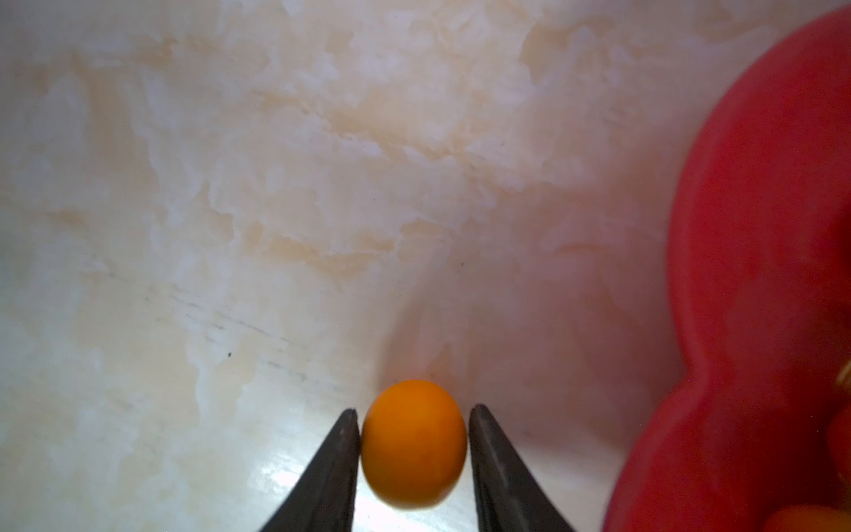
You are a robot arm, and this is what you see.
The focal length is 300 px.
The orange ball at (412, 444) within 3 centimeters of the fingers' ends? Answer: Yes.
